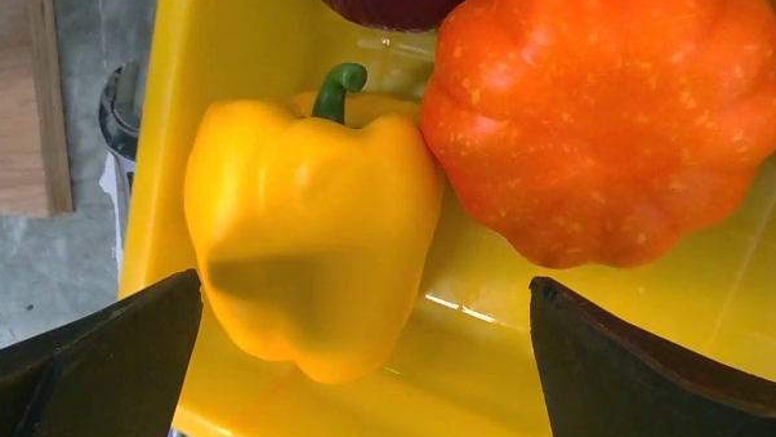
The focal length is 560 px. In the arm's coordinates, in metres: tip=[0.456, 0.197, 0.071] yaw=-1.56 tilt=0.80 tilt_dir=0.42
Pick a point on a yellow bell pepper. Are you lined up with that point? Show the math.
Yellow bell pepper: at (313, 188)
Where the gripper would land if it went straight down: (361, 285)
Error right in the picture ≈ -0.008 m
Error up in the picture ≈ 0.026 m
Picture right, in the arm's axes = (cos(yaw), sin(yaw)) = (cos(-1.56), sin(-1.56)) = (0.011, -1.000)
Picture up, in the arm's axes = (-sin(yaw), cos(yaw)) = (1.000, 0.011)
Move = error right × picture right + error up × picture up = -0.008 × (0.011, -1.000) + 0.026 × (1.000, 0.011) = (0.026, 0.008) m
New position = tip + move = (0.456, 0.197) + (0.026, 0.008) = (0.482, 0.205) m
Distance to move = √(0.026² + 0.008²) = 0.027 m
Lined up (within 0.02 m)? 0.027 ≥ 0.02, so no
